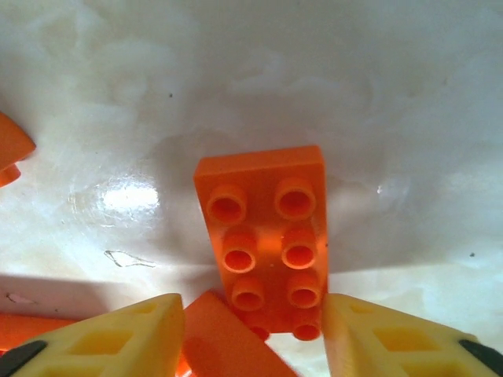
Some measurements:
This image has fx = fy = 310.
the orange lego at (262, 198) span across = 30 mm
